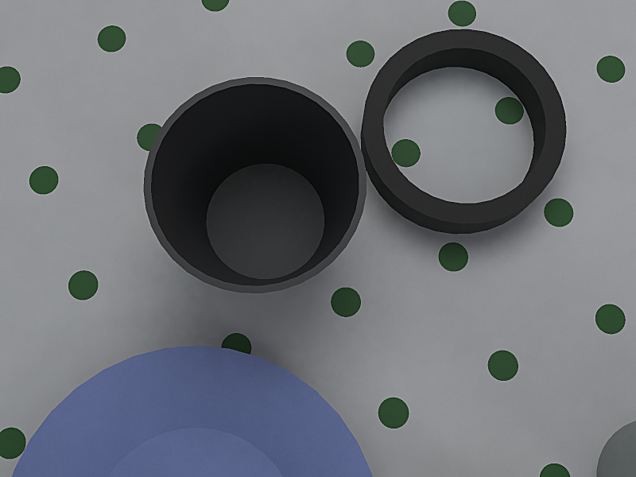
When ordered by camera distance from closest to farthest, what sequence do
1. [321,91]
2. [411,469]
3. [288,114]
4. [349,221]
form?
[349,221] < [288,114] < [411,469] < [321,91]

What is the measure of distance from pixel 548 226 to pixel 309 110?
13.8cm

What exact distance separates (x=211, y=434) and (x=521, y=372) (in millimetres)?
147

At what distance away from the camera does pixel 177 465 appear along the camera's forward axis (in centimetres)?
41.0

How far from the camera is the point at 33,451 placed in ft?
1.31

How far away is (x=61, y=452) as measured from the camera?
403mm

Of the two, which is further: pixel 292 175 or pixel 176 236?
pixel 292 175

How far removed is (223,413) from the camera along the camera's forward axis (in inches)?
16.18

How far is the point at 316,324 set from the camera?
427 millimetres

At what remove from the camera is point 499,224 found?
432 millimetres

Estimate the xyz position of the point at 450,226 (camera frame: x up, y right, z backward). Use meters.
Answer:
(0.005, 0.062, -0.421)

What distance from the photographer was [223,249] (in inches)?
16.91

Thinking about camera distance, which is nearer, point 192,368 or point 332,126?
point 332,126

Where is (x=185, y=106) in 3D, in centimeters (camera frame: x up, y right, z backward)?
(5.4, -5.4, -36.7)

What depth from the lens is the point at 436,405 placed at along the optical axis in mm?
419

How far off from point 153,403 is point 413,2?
0.24 meters

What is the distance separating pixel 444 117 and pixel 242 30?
11.1cm
